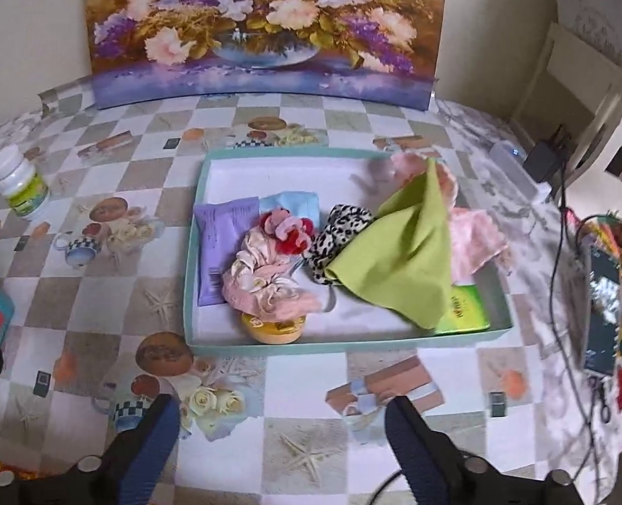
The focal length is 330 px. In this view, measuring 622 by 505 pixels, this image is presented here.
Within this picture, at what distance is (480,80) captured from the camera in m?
0.548

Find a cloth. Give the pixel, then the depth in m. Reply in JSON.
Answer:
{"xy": [399, 255], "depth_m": 0.280}

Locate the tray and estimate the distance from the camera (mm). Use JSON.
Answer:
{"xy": [188, 276], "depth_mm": 258}

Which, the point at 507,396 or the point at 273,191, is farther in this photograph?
the point at 273,191

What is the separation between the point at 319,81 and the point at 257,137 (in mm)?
172

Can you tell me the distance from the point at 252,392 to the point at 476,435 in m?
0.205

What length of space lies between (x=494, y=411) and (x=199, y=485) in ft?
0.876

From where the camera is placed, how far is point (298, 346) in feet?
0.776

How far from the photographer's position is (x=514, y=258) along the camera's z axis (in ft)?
1.154

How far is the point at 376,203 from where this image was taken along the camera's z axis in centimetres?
36.5

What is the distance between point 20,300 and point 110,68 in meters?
0.425

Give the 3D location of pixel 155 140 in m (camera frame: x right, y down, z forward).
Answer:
(-0.216, -0.170, 0.412)

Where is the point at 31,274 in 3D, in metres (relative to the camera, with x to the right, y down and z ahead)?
(-0.321, 0.009, 0.274)

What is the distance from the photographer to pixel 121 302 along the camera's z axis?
0.878 feet

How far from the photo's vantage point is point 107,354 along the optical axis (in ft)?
0.779

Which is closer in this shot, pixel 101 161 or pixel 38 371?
pixel 38 371

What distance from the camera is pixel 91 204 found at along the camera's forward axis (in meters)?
0.338

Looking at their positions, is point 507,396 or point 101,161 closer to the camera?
point 507,396

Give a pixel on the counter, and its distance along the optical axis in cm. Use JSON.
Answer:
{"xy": [305, 445], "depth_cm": 21.6}

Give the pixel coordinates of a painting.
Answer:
(268, 17)

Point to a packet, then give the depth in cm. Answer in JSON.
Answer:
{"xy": [220, 243], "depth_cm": 28.1}

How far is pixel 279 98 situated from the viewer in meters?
0.493
